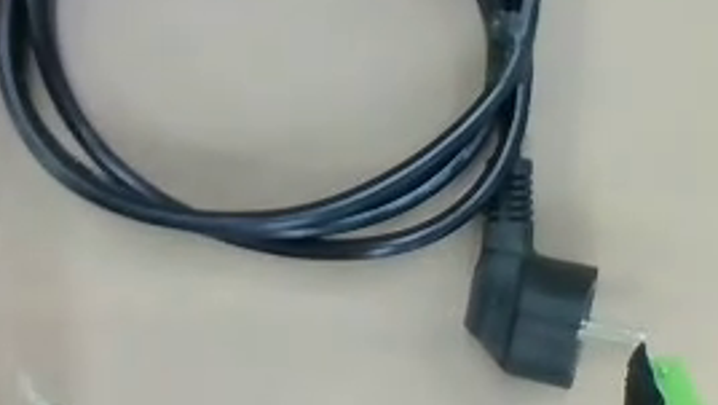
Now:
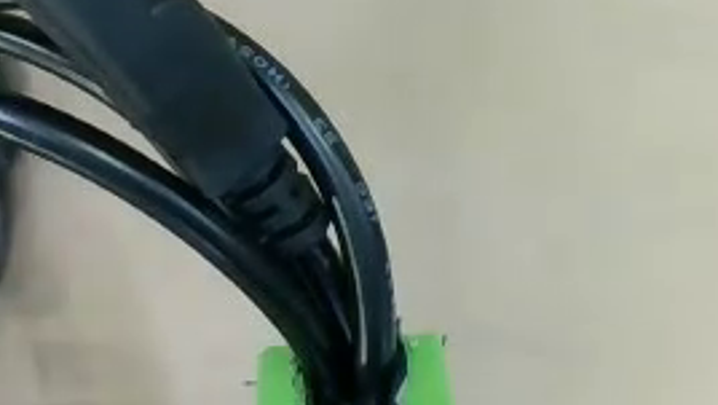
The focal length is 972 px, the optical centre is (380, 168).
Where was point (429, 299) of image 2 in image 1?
[384, 289]
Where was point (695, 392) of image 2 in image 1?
out of view
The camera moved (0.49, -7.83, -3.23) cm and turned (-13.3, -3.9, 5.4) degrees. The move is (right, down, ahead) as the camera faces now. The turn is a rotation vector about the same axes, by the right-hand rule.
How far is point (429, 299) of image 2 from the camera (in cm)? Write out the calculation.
Match in image 1: (384, 289)
Lens distortion: small
Corrected for the turn = (384, 289) rotated by (13.3, 3.9, -5.4) degrees = (451, 59)
Disparity in y = 59 - 299 = -240 px
Pixels from centre = 59 - 168 = -109 px
Depth = (focal length · move down - pixels from centre · move ahead) / disparity = (972 · (-7.83) - (-109) · (-3.23)) / (-240) = (-7610.76 - 352.07) / (-240) = -7962.83 / (-240) = 33.2 cm
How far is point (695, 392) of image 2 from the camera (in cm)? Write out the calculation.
Match in image 1: out of view, so can't triangulate
Depth by eye ≈ 34.0 cm
